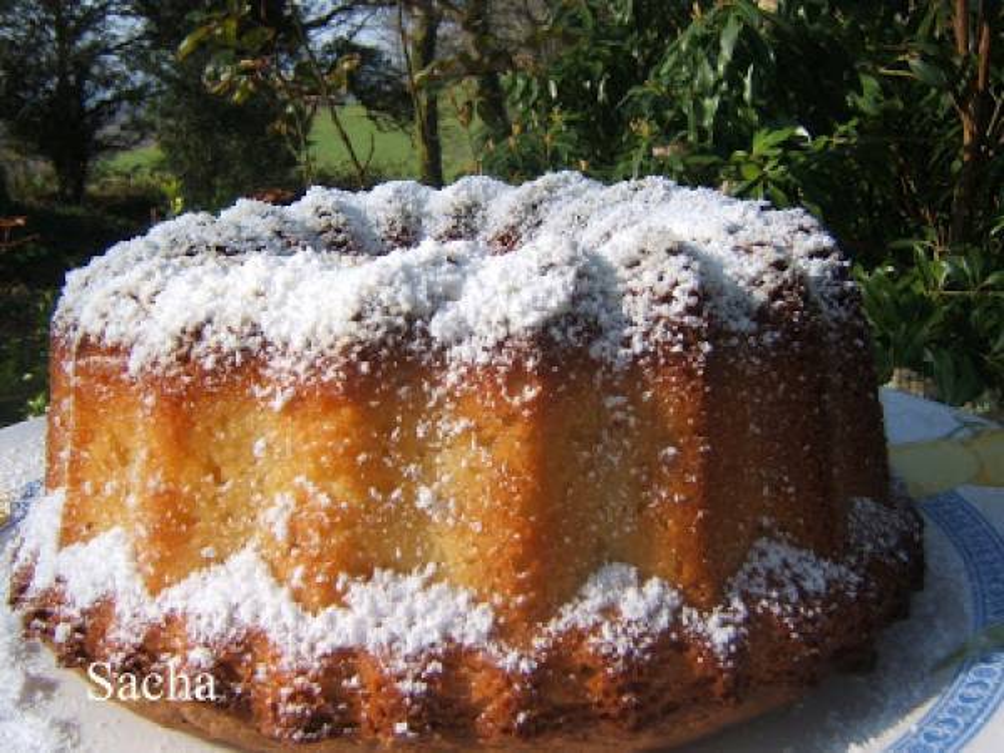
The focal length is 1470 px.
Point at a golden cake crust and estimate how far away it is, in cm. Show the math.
Location: (467, 471)
Opposite edges: (52, 471), (882, 464)
Apparent size = sqrt((882 - 52)^2 + (471 - 464)^2) = 830 px
True size: about 21.2 cm
Depth = focal length * true size / apparent size = 1470 * 21.2 / 830 = 37.5 cm
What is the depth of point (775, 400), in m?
0.389
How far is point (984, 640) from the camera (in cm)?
39.8
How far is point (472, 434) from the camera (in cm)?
36.8
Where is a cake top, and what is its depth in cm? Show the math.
Location: (455, 273)
Opposite edges: (61, 300), (837, 253)
Apparent size = sqrt((837 - 61)^2 + (300 - 253)^2) = 777 px
True size: about 20.8 cm
Depth = focal length * true size / apparent size = 1470 * 20.8 / 777 = 39.4 cm
